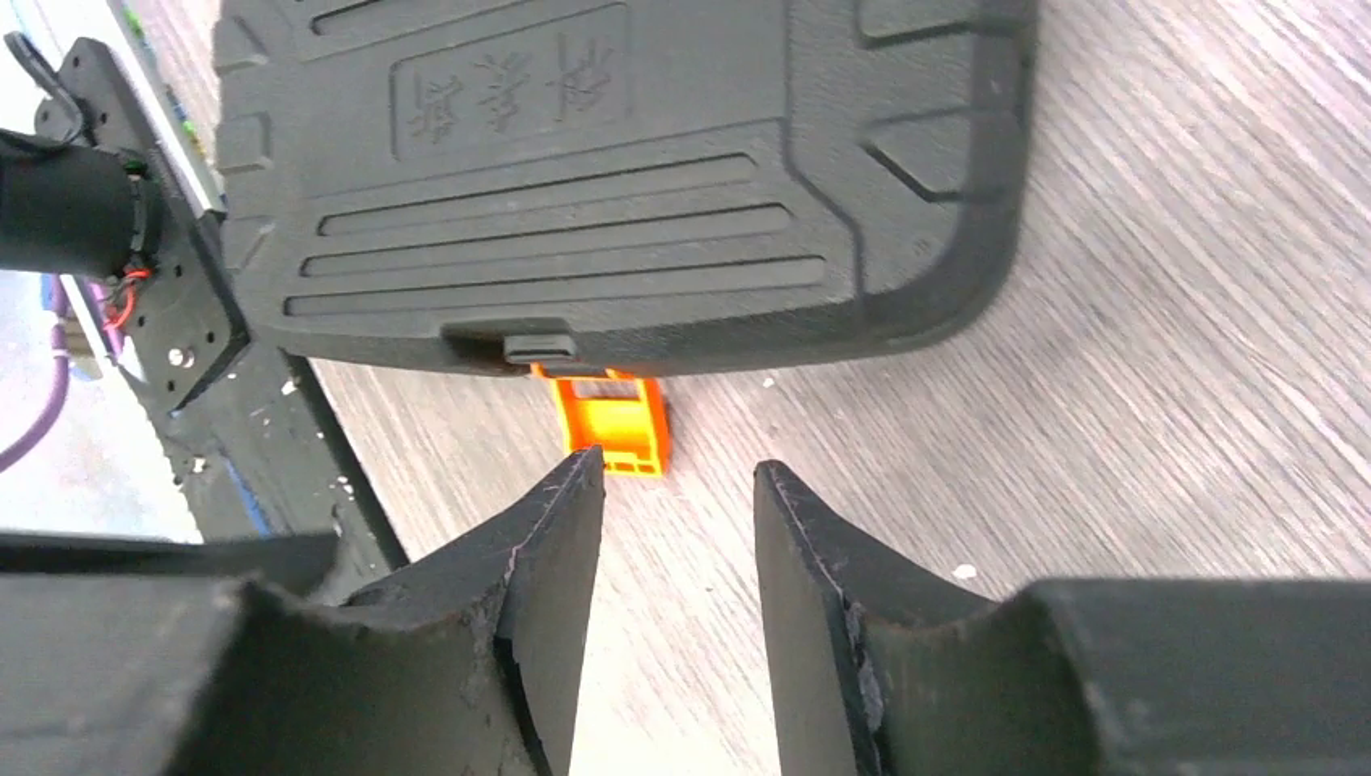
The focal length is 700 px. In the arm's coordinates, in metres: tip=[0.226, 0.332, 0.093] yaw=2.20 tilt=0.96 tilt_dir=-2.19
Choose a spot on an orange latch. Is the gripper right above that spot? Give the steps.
Orange latch: pixel (611, 421)
Going straight down, the gripper lands at: (784, 445)
Offset right in the image: about -0.061 m
Offset up in the image: about 0.007 m
Image right, in the arm's axes = (cos(yaw), sin(yaw)) = (cos(2.20), sin(2.20)) = (-0.589, 0.808)
Image up, in the arm's axes = (-sin(yaw), cos(yaw)) = (-0.808, -0.589)
Move = offset right * image right + offset up * image up = -0.061 * (-0.589, 0.808) + 0.007 * (-0.808, -0.589) = (0.030, -0.053) m
New position = tip + move = (0.226, 0.332) + (0.030, -0.053) = (0.256, 0.279) m
Distance to move = sqrt(0.030^2 + (-0.053)^2) = 0.061 m
Lined up (within 0.02 m)? 0.061 >= 0.02, so no
